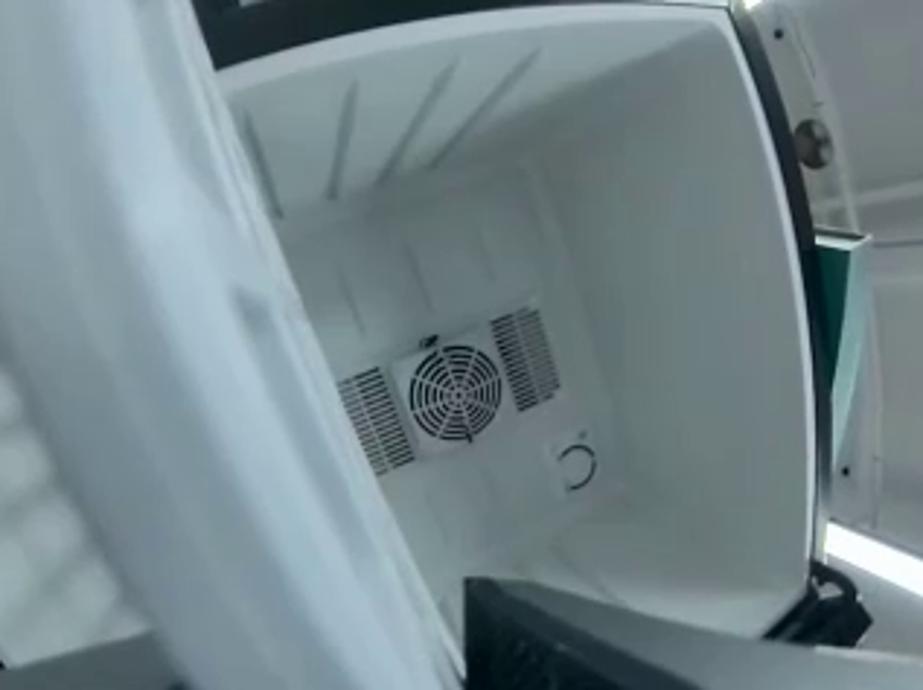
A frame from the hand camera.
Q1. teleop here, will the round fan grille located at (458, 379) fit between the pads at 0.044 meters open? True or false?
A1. false

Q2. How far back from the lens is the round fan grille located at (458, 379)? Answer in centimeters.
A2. Roughly 35.4 centimeters from the viewpoint.

